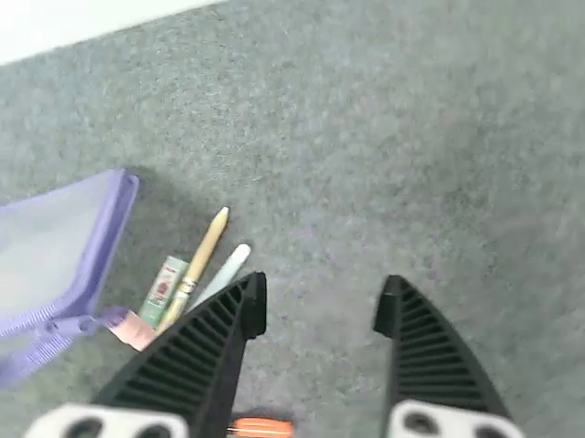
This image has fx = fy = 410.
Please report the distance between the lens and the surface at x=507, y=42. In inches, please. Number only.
15.0
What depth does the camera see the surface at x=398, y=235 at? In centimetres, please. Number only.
34.4
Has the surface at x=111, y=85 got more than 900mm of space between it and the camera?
No
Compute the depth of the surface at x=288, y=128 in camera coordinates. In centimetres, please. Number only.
39.1
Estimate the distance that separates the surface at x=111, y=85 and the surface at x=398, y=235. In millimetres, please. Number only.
337
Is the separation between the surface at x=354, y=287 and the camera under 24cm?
No
